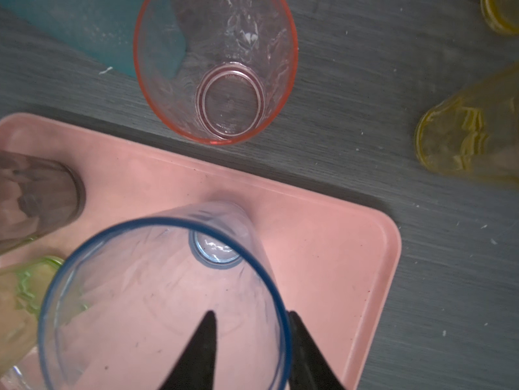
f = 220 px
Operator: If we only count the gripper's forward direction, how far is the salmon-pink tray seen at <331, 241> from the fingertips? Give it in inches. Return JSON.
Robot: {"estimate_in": 4.2}
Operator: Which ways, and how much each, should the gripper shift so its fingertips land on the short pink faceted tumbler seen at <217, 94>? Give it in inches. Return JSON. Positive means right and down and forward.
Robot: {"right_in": -1.2, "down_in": -3.0, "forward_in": 6.0}
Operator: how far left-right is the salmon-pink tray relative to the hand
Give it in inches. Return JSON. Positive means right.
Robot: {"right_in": 3.1}
